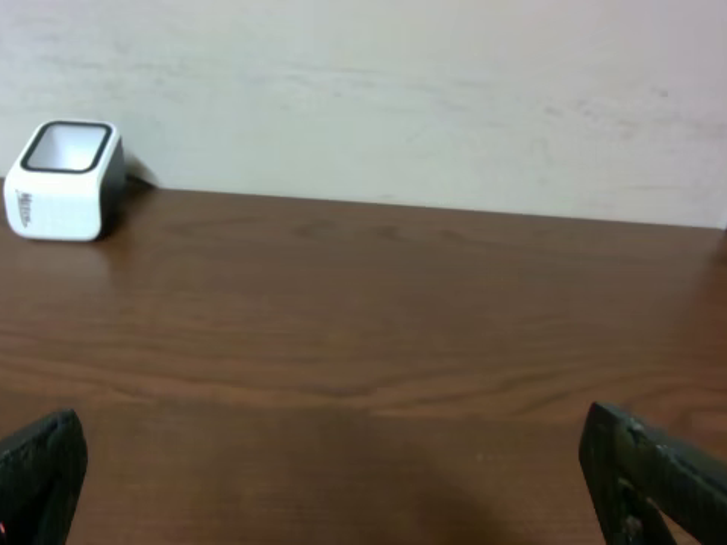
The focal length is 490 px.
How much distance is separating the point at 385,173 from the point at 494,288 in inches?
8.05

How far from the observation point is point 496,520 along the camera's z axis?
0.263 metres

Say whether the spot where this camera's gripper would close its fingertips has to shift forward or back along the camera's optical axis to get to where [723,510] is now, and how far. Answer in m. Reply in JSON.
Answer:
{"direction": "back", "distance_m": 0.028}

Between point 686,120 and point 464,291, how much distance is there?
358mm

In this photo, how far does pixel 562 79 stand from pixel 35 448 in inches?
23.36

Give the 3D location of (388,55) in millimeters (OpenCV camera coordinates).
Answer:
(26, -230, 521)

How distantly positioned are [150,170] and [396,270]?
32.0cm

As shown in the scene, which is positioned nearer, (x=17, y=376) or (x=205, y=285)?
(x=17, y=376)

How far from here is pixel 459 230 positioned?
1.848ft

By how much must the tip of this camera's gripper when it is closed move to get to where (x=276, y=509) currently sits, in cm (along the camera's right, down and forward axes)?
(-3.7, 8.8, 15.7)

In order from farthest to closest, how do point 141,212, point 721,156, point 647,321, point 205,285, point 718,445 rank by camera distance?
point 721,156, point 141,212, point 647,321, point 205,285, point 718,445

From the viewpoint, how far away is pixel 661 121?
0.581 m

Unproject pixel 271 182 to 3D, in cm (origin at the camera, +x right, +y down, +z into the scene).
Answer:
(-11.0, -10.8, 58.3)

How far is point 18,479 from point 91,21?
1.804 feet

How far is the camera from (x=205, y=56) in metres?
0.506

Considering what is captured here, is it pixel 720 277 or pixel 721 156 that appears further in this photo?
pixel 721 156

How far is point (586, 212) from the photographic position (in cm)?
63.3

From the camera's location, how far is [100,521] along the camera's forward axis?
0.760ft

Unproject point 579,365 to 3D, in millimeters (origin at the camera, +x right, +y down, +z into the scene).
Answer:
(161, 70, 381)

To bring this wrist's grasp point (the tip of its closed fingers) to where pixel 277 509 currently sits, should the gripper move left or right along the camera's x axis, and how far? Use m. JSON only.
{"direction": "left", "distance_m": 0.037}

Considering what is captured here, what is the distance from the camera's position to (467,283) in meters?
0.466

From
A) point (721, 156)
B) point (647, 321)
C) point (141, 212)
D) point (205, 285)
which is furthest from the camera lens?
point (721, 156)

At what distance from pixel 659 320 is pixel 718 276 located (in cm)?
14.6

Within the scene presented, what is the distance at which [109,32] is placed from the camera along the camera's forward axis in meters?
0.486

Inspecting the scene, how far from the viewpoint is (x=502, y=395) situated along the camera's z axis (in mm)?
343

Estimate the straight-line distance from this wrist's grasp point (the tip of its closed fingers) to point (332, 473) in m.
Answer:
0.196

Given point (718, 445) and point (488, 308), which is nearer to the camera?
point (718, 445)
